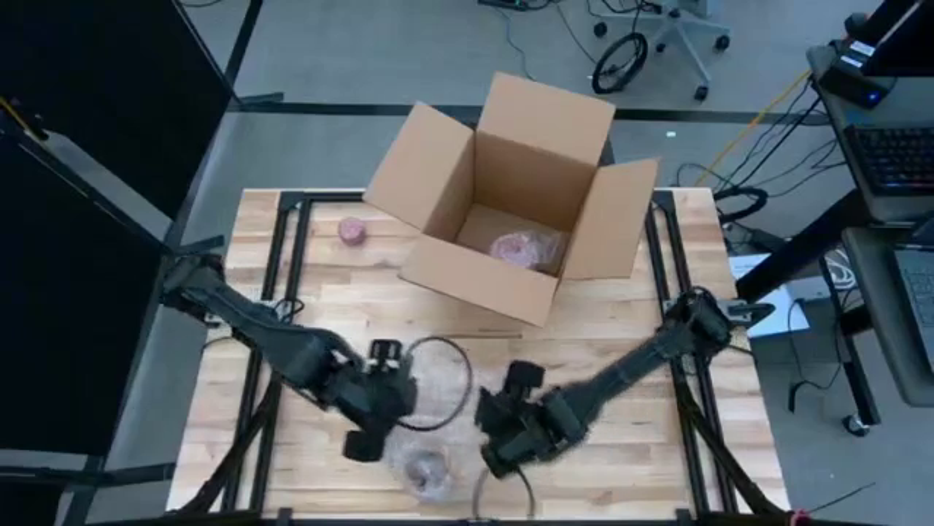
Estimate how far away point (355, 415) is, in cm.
58.7
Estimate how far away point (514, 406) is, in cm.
74.2
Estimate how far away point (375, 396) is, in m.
0.588
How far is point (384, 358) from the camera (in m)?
0.737
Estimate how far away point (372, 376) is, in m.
0.682
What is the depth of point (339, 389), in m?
0.597
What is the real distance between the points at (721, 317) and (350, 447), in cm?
57.3
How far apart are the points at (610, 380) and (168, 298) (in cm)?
61.6
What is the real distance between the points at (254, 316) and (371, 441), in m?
0.250
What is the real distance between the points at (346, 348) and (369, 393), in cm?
6.7
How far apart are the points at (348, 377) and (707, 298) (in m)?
0.519
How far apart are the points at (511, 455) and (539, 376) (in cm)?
19.5
